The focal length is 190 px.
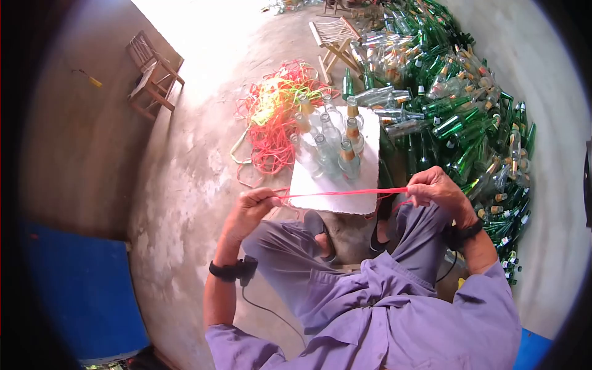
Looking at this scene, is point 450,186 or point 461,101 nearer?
point 450,186

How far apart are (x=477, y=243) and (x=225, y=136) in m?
1.34

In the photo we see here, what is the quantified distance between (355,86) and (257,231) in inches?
40.85

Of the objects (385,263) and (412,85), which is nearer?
(385,263)

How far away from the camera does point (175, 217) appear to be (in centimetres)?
109.8

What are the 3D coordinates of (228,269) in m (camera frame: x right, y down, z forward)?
(-0.156, 0.163, 0.321)

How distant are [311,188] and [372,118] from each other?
15.02 inches

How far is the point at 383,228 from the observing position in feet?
2.42

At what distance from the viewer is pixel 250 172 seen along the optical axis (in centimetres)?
103.9

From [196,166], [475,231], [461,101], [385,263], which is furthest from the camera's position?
[196,166]

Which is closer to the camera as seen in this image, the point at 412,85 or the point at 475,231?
the point at 475,231

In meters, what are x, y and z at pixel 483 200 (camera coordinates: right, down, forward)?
(0.869, 0.075, 0.643)

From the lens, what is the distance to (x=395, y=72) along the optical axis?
3.010 ft

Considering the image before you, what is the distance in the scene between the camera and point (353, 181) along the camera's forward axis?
67.3 cm

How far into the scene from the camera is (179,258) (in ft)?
3.24

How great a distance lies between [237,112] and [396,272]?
120.3cm

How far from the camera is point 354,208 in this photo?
0.65 meters

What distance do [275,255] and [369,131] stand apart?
570mm

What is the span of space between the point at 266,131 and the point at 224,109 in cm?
52.2

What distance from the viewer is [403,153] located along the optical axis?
2.886ft

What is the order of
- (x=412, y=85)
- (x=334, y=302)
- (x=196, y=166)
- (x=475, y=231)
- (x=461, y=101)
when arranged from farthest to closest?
(x=196, y=166) > (x=412, y=85) > (x=461, y=101) > (x=334, y=302) > (x=475, y=231)

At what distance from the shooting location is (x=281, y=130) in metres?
0.99

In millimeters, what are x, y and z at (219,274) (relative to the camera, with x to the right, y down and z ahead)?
(-171, 171, 307)
